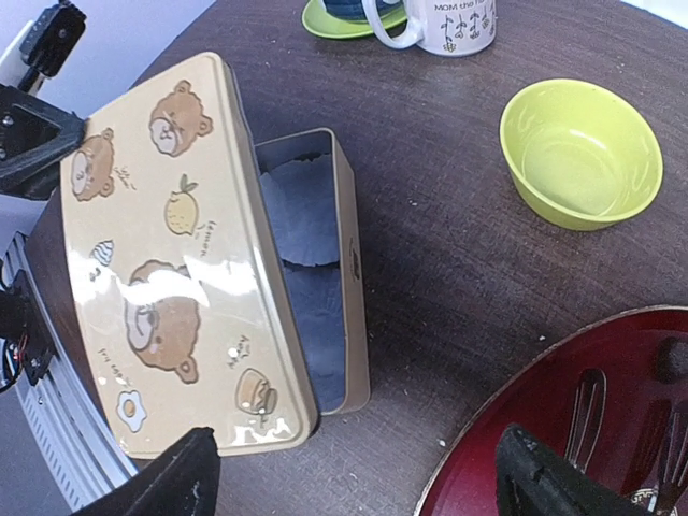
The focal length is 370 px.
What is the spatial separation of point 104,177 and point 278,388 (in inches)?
5.43

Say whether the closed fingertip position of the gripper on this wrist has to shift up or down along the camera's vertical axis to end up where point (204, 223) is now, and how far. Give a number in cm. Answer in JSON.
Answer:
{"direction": "up", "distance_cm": 6.8}

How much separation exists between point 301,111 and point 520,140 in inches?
8.10

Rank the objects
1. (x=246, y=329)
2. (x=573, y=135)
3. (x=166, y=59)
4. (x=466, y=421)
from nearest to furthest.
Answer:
(x=246, y=329) < (x=466, y=421) < (x=573, y=135) < (x=166, y=59)

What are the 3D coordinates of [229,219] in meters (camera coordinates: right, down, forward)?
(-0.049, -0.015, 0.144)

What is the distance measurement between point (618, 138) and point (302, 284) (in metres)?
0.254

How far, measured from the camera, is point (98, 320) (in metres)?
0.156

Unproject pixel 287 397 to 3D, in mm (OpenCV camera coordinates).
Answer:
(-25, 57, 138)

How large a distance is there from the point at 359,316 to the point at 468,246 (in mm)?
88

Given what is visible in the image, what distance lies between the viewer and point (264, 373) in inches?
5.50

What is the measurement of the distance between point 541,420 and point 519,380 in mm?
36

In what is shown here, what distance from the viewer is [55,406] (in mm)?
295

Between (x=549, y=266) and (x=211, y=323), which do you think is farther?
(x=549, y=266)

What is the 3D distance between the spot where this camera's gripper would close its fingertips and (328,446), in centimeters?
14.6

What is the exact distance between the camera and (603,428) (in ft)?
0.551

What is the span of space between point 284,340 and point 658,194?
0.284 meters

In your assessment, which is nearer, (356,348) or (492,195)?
(356,348)

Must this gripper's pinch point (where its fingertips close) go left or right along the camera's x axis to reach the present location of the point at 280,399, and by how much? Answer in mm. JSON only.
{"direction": "left", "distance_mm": 30}

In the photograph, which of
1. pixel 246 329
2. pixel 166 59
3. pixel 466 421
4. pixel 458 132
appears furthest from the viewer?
pixel 166 59

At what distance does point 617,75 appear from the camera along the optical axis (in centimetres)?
25.2

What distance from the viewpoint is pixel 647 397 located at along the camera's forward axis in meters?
0.164

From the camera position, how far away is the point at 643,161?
0.184 meters

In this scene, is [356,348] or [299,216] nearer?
[356,348]

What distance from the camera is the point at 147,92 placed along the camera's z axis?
15.6 centimetres

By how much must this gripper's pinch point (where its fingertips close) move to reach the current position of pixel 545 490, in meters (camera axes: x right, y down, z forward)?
(0.041, -0.003, -0.032)

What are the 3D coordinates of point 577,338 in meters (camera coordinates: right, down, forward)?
(0.130, 0.047, 0.176)

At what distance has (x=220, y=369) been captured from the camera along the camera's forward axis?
0.144 meters
